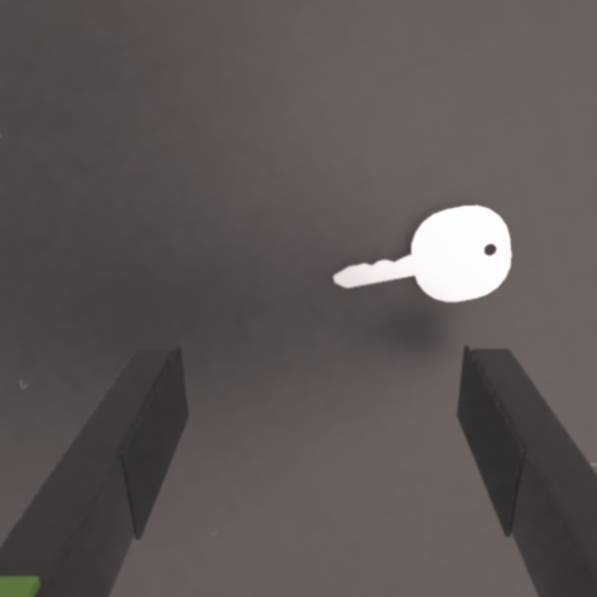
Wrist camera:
Q: Distance of the key at [445, 255] from the gripper fingertips?
A: 4.9 centimeters B: 7.8 centimeters
A: A
Q: The surface at [98, 295] sits on which side of the fingers, left or right?
A: left B: right
A: A
Q: how far forward must the claw go to be level with the surface at [539, 141]
A: 5.4 centimeters B: 2.8 centimeters C: 19.9 centimeters D: 10.4 centimeters
A: B
